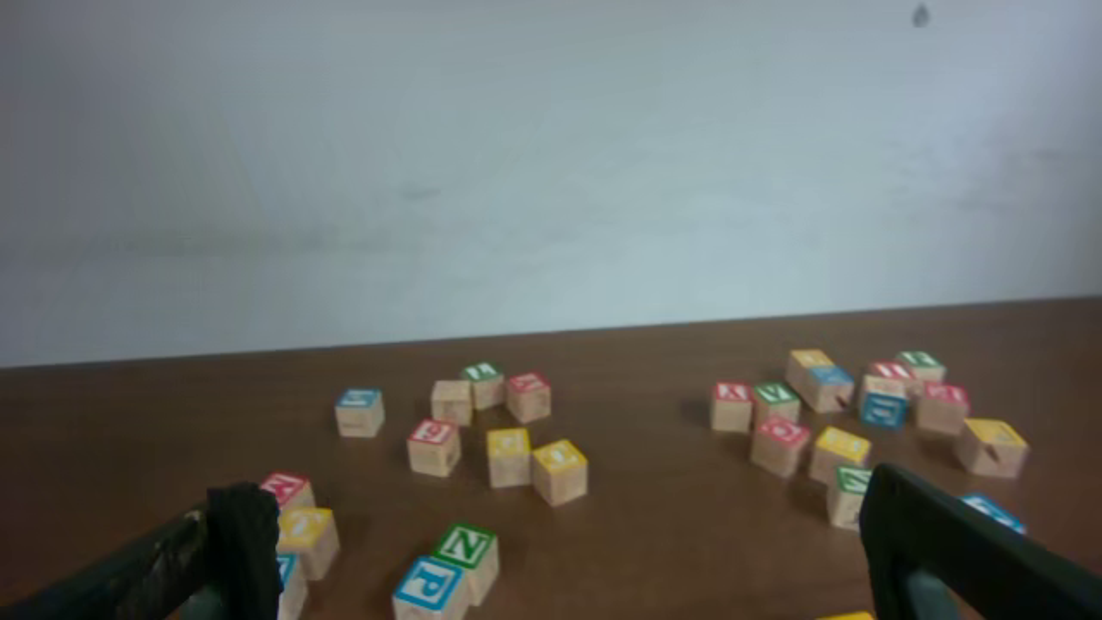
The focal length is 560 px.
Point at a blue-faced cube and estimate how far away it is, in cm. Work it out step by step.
Pixel: (434, 593)
Edge pixels: (398, 588), (467, 588)
Apparent size = 467 - 398 = 69 px
Real size ≈ 3.8 cm
Distance from the camera = focal length · real size / apparent size = 560 · 3.8 / 69 = 30.8 cm
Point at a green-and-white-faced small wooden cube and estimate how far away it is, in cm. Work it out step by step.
Pixel: (465, 550)
Edge pixels: (451, 530), (493, 580)
Apparent size = √((493 - 451)² + (580 - 530)²) = 65 px
Real size ≈ 3.9 cm
Distance from the camera = focal length · real size / apparent size = 560 · 3.9 / 65 = 33.6 cm
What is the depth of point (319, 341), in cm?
64.5
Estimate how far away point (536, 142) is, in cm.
58.8
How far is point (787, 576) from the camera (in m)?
0.34
